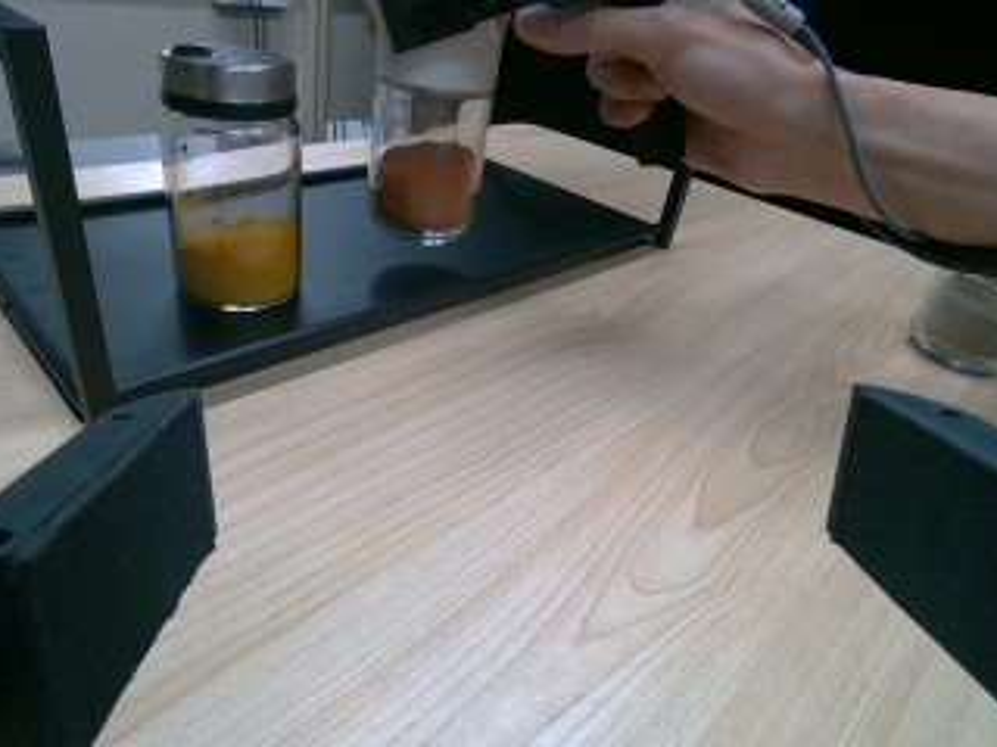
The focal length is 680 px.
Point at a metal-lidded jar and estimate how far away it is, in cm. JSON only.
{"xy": [232, 144], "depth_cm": 32.7}
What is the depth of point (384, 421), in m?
0.324
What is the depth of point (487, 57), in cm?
37.9
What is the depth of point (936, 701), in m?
0.230
